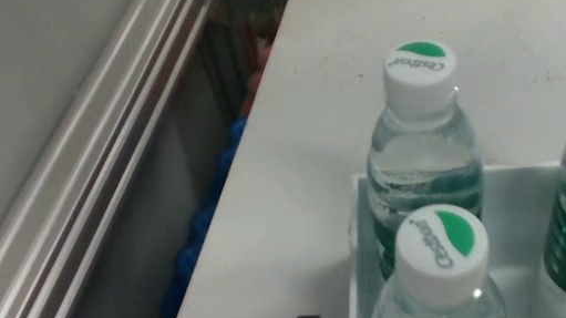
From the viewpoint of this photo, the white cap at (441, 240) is 22.9 cm away.
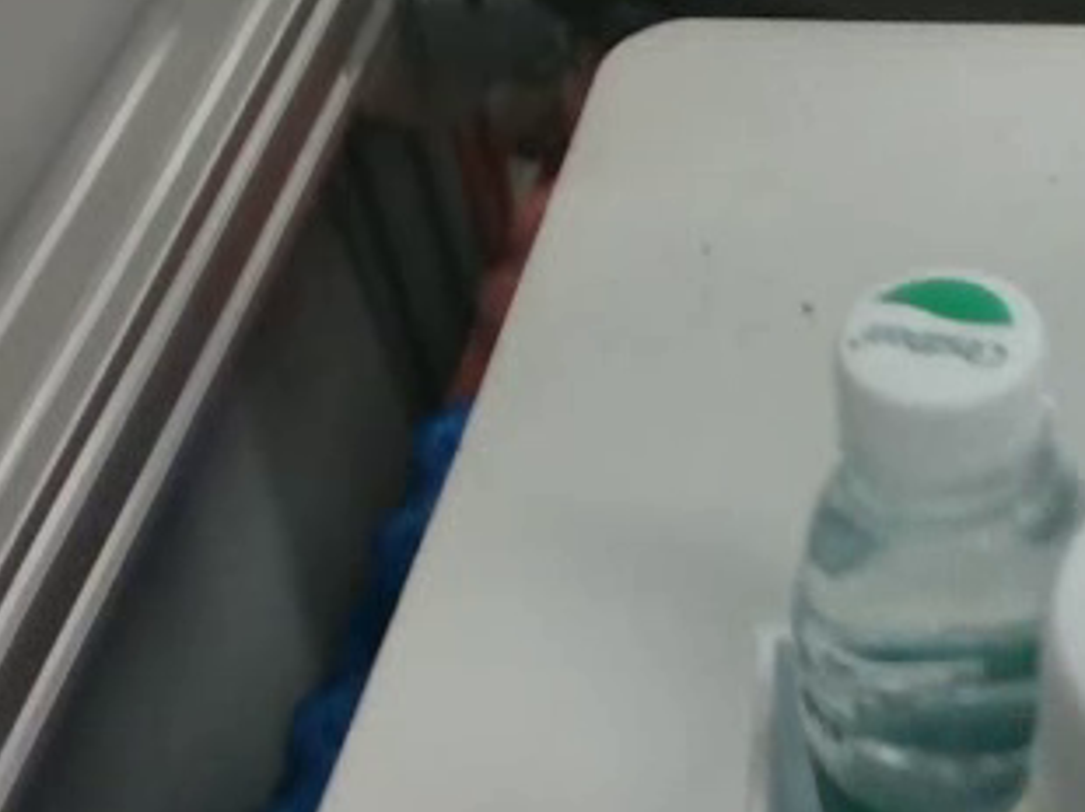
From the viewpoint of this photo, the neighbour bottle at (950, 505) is 32.5 cm away.
